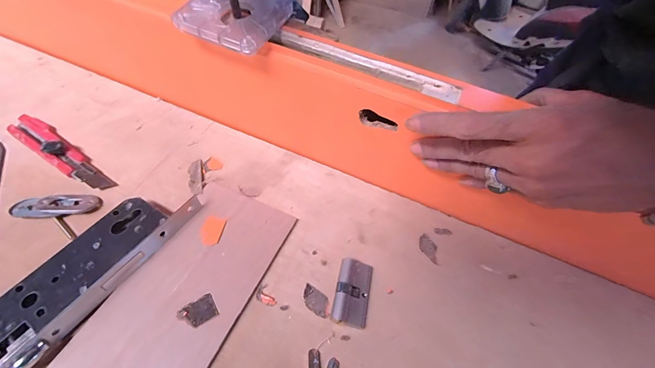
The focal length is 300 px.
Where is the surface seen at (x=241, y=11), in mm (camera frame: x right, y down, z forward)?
(-86, -172, 303)

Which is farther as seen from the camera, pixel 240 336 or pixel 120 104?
pixel 120 104

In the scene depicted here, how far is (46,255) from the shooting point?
0.30m

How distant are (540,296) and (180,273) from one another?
355mm

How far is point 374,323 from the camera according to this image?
0.920 ft

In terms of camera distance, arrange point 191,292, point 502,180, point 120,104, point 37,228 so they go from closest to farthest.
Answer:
point 502,180 < point 191,292 < point 37,228 < point 120,104

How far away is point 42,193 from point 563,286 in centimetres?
56.6

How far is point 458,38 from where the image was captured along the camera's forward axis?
214.4 centimetres

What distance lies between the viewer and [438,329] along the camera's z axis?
0.931 feet

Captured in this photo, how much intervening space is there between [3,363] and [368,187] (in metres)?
0.35

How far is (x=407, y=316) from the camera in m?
0.29

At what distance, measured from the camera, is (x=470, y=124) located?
214mm

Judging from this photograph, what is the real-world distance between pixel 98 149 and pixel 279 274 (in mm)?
283

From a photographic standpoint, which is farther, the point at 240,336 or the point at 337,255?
the point at 337,255

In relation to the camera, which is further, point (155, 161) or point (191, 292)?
point (155, 161)

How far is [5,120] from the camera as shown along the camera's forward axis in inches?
15.45

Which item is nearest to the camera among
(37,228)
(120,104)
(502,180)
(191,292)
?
(502,180)

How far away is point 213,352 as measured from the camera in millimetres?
257

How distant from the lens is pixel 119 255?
28.1 cm

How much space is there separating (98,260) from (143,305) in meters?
0.06

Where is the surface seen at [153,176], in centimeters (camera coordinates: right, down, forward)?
(-20.8, -0.8, 36.2)

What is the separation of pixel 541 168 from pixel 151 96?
0.48 m

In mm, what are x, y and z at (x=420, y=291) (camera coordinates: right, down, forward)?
(93, 108, 307)
